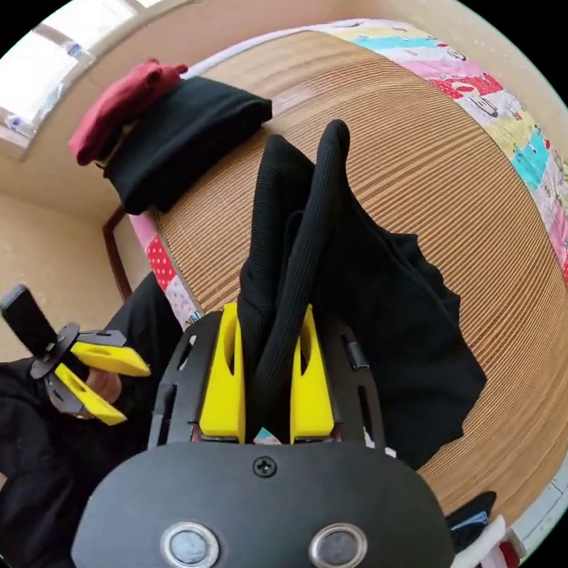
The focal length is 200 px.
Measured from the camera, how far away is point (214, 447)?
41 millimetres

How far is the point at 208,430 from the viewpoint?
5.0cm

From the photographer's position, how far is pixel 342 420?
57mm

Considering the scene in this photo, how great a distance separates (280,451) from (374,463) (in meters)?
0.027

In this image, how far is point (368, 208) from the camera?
1.005 ft

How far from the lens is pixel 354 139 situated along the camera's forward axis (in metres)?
0.338

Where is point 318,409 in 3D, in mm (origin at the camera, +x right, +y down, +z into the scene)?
(13, 42, 60)

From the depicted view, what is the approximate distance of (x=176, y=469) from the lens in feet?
0.108

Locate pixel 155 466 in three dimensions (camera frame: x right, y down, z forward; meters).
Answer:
(-0.033, 0.047, 0.032)

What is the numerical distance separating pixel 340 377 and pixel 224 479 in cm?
5.5

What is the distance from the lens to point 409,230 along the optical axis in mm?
297

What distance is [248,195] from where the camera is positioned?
33.1 cm

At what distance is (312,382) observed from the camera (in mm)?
70

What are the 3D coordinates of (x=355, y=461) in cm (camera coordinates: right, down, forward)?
(2.1, 4.7, 3.9)
